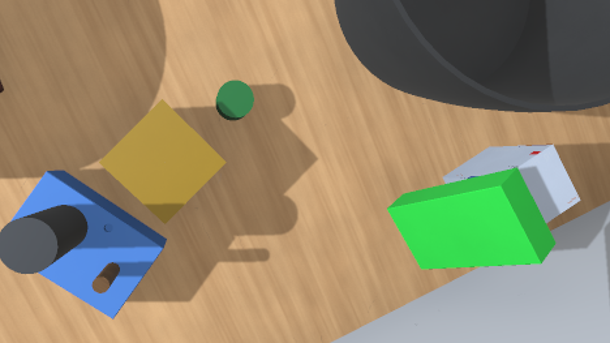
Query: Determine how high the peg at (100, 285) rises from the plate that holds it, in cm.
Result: 3.9
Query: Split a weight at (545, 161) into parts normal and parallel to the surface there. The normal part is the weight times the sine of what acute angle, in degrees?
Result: 90
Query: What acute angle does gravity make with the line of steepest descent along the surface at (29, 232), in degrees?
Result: 90
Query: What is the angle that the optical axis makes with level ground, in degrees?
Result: 77
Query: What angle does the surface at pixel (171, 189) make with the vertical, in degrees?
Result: 90
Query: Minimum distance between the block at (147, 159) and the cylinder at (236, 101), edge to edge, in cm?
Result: 2.3
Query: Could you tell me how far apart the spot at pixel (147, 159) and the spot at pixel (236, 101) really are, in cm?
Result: 7.3
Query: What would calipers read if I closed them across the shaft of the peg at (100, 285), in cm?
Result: 0.9
